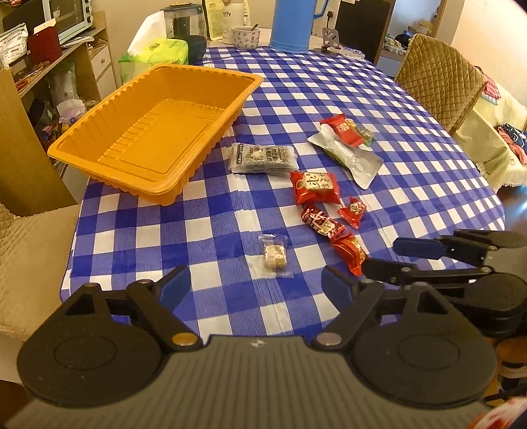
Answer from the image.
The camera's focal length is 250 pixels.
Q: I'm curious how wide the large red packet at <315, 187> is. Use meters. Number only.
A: 0.036
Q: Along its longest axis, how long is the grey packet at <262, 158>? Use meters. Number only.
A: 0.085
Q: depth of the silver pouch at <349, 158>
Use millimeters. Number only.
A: 323
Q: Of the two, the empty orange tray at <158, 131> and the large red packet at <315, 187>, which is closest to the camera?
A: large red packet
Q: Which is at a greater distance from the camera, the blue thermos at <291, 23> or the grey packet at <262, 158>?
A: blue thermos
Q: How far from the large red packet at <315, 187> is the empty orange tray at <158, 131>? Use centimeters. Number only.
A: 25.3
